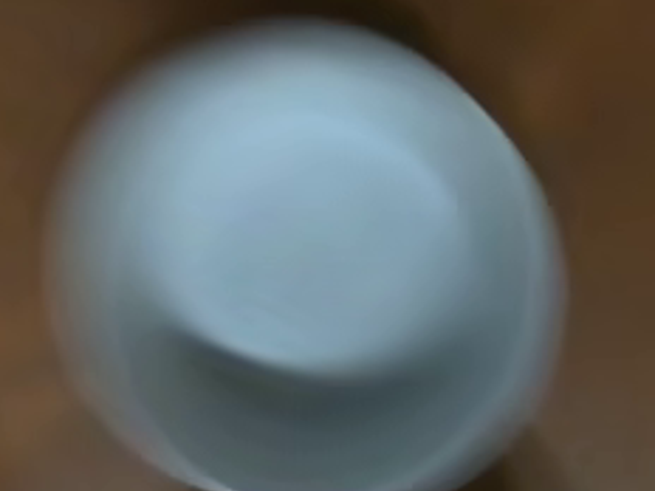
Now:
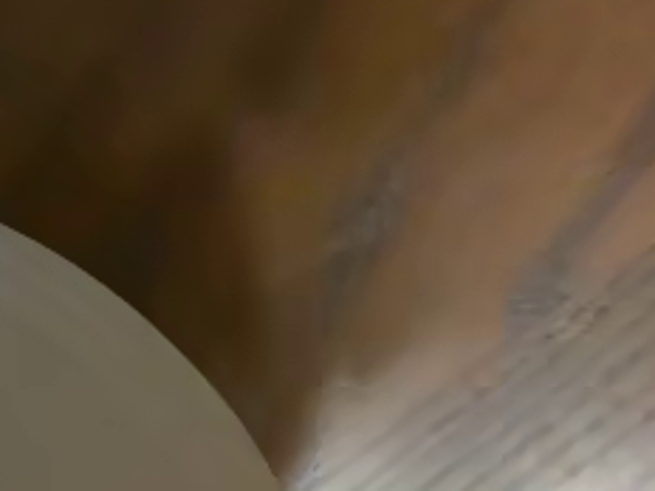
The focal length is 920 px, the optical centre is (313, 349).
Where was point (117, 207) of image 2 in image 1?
[398, 15]
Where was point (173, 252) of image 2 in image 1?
[420, 38]
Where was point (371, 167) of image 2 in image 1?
[510, 10]
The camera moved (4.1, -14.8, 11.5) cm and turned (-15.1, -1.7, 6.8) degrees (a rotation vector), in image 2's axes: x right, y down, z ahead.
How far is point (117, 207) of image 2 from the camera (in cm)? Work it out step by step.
In image 1: (398, 15)
Lens distortion: small
Without the rotation = (398, 15) rotated by (15.1, 1.7, -6.8) degrees = (378, -309)
Disparity in y = -309 − 207 = -516 px
Pixels from centre = -309 − 349 = -658 px
Depth = (focal length × move down − pixels from centre × move ahead) / disparity = (920 × (-14.8) − (-658) × 11.5) / (-516) = (-13616 − (-7567)) / (-516) = -6049 / (-516) = 11.7 cm
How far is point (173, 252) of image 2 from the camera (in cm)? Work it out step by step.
In image 1: (420, 38)
Lens distortion: small
Without the rotation = (420, 38) rotated by (15.1, 1.7, -6.8) degrees = (406, -282)
Disparity in y = -282 − 252 = -534 px
Pixels from centre = -282 − 349 = -631 px
Depth = (focal length × move down − pixels from centre × move ahead) / disparity = (920 × (-14.8) − (-631) × 11.5) / (-534) = (-13616 − (-7256.5)) / (-534) = -6359.5 / (-534) = 11.9 cm
